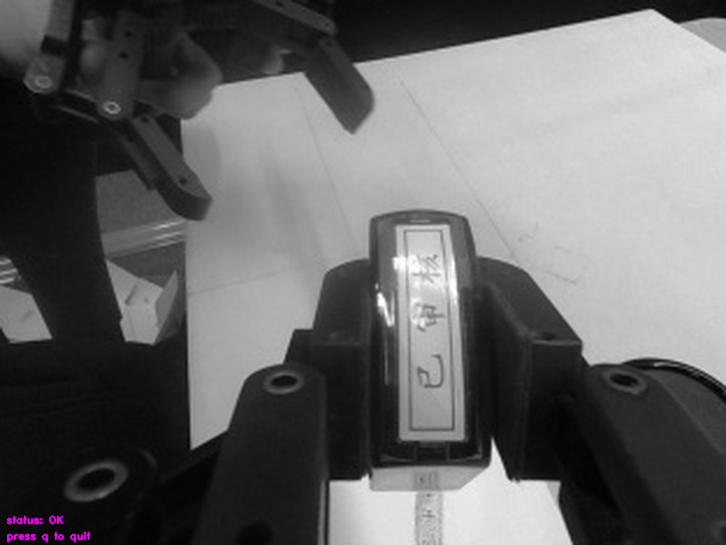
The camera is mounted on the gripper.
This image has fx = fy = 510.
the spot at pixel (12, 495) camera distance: 224 millimeters
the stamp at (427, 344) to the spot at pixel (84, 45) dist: 192 millimeters
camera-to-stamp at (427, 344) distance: 85 millimeters
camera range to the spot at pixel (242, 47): 240 millimeters
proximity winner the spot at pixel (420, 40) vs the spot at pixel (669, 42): the spot at pixel (669, 42)
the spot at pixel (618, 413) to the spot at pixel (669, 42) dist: 539 millimeters
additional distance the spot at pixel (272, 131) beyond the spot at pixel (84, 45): 224 millimeters
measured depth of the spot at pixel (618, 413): 63 millimeters
